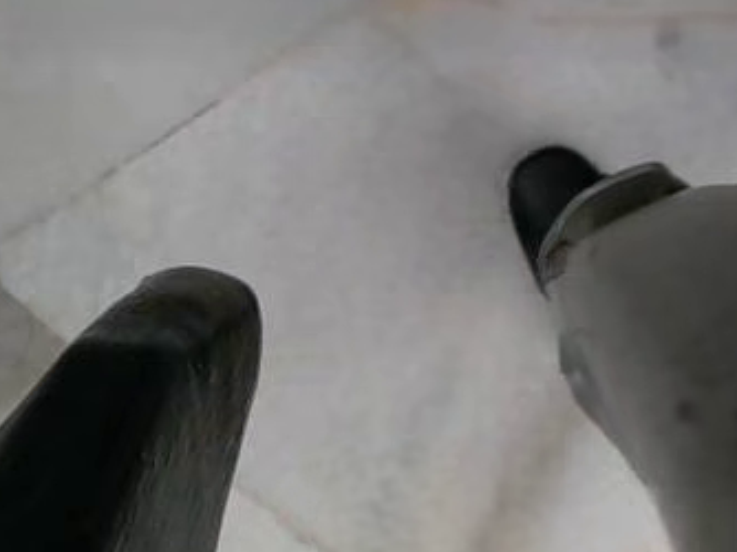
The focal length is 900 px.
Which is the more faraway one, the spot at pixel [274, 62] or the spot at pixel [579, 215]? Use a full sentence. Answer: Checking the spot at pixel [274, 62] against the spot at pixel [579, 215], the farther from the camera turns out to be the spot at pixel [274, 62].
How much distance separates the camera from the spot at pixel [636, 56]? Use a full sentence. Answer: The distance between the lens and the spot at pixel [636, 56] is 57.9 cm.
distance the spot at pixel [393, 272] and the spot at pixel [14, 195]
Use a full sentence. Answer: The actual distance between the spot at pixel [393, 272] and the spot at pixel [14, 195] is close to 26.4 cm.
